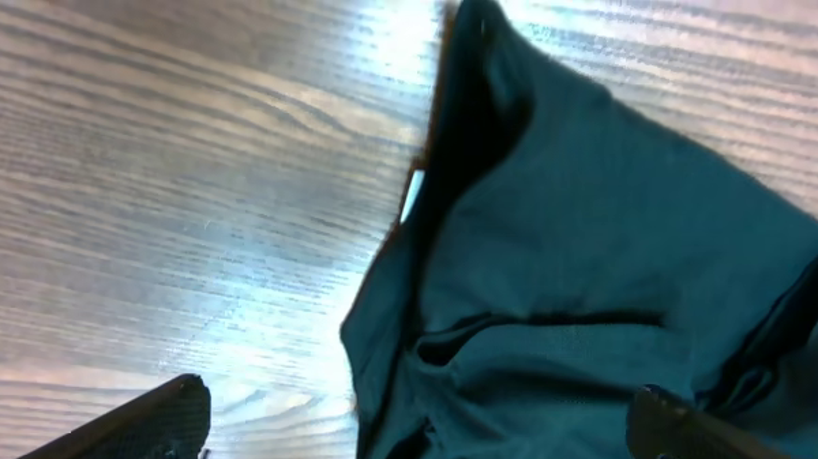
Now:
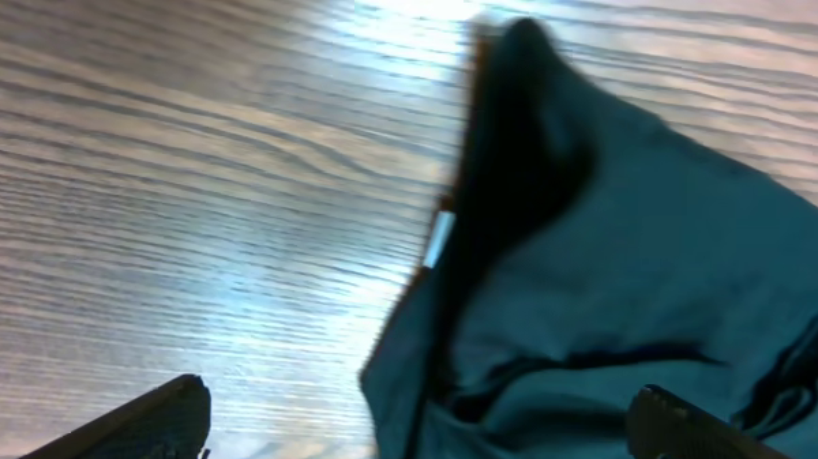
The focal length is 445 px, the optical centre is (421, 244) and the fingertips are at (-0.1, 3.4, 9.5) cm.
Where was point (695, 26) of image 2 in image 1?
[645, 13]
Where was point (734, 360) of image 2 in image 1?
[694, 333]
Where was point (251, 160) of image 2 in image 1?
[249, 115]
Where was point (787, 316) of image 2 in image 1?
[747, 295]
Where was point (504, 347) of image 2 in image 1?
[470, 301]
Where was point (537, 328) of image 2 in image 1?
[500, 285]
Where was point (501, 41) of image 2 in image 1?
[464, 19]
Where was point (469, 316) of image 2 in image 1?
[433, 262]
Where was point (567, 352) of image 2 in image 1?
[530, 310]
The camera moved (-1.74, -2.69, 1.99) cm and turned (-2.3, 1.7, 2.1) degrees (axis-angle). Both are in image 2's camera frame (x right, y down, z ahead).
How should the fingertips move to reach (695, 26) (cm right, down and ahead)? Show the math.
In image 1: (645, 13)
Lens distortion: small
Corrected for the turn = (645, 13) rotated by (2.3, -1.7, -2.1) degrees = (624, -15)
Shift in x = 624 - 695 = -71 px
Pixels from centre = 624 - 421 = 203 px
Depth = (focal length * move right - pixels from centre * move ahead) / shift = (445 * (-1.74) - 203 * 1.99) / (-71) = (-774.3 - 403.97) / (-71) = -1178.27 / (-71) = 16.6 cm
Right of the camera ≈ 10.4 cm
Down from the camera ≈ -8.2 cm
From the fingertips = (right, down, depth) - fingertips = (10.4, -8.2, 16.6) - (-0.1, 3.4, 9.5) = (10.5, -11.6, 7.1) cm
Would the fingertips close on that exact spot? no
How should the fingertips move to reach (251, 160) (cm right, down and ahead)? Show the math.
In image 1: (249, 115)
Lens distortion: small
Corrected for the turn = (249, 115) rotated by (2.3, -1.7, -2.1) degrees = (226, 101)
Shift in y = 101 - 160 = -59 px
Pixels from centre = 101 - 244 = -143 px
Depth = (focal length * move down - pixels from centre * move ahead) / shift = (445 * (-2.69) - (-143) * 1.99) / (-59) = (-1197.05 - (-284.57)) / (-59) = -912.48 / (-59) = 15.5 cm
Right of the camera = (x - centre x) * depth / focal length = (251 - 421) * 15.5 / 445 = -5.9 cm
Down from the camera = (y - centre y) * depth / focal length = (160 - 244) * 15.5 / 445 = -2.9 cm
From the fingertips = (right, down, depth) - fingertips = (-5.9, -2.9, 15.5) - (-0.1, 3.4, 9.5) = (-5.8, -6.3, 6.0) cm
Would the fingertips close on that exact spot? no
